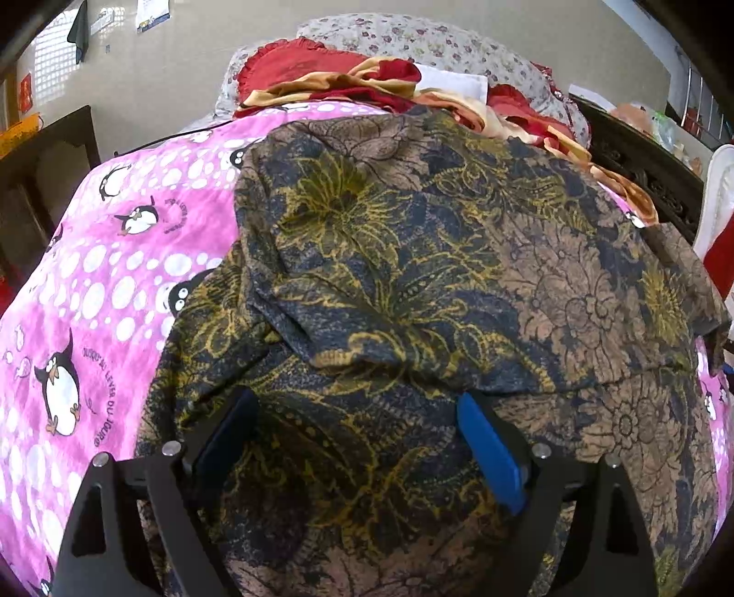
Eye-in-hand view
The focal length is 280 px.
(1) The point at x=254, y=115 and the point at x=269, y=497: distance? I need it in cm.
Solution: 34.3 centimetres
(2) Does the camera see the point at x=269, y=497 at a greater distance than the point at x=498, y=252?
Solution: No
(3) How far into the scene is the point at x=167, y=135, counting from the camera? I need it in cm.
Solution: 89.9 centimetres
